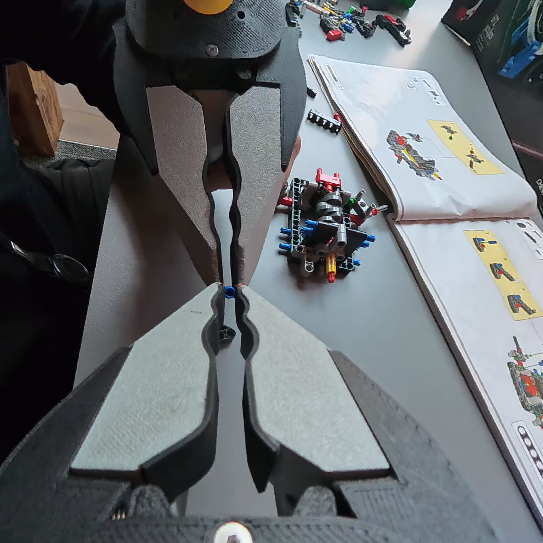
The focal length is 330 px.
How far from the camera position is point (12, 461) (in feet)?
0.177

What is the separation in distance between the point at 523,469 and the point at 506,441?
20 millimetres

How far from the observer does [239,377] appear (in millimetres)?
210

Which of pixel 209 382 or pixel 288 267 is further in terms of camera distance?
pixel 288 267

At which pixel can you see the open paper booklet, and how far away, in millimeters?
(500, 308), 323 millimeters

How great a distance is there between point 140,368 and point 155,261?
0.168 metres

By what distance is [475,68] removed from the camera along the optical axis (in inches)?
23.93

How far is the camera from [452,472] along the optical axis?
0.064 m

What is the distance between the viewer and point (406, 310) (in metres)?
0.292

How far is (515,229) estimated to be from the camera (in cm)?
39.8

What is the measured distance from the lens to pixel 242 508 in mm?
169

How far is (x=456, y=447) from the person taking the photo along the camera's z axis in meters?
0.237

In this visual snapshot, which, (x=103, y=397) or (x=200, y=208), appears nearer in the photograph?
(x=103, y=397)

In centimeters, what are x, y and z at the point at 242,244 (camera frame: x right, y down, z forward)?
(-1.5, -1.1, 15.6)

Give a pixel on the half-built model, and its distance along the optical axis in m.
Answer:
(327, 224), 0.256 m

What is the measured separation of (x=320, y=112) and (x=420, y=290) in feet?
0.722

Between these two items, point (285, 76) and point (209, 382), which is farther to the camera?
point (285, 76)

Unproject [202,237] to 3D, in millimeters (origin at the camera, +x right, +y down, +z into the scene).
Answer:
(-33, -15, 152)

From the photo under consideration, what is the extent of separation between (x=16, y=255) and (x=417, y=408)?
0.955ft
